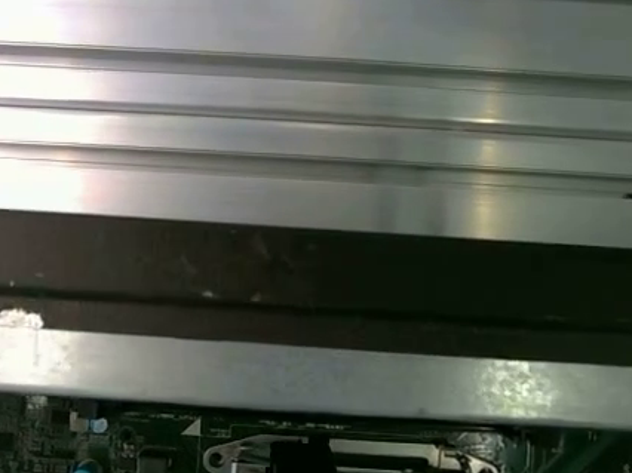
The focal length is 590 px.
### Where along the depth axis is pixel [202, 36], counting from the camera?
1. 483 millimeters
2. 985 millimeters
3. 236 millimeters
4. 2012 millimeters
3.

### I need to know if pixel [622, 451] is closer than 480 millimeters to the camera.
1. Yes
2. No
1.

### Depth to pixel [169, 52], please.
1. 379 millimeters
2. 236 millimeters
2.

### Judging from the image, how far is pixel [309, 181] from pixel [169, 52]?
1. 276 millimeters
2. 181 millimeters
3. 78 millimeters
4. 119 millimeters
3.

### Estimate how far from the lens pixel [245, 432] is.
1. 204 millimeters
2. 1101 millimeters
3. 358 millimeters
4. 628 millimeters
1.

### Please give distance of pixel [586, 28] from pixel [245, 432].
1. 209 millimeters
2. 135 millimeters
1.

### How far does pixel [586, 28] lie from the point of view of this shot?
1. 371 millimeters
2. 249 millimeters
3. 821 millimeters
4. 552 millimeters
2.

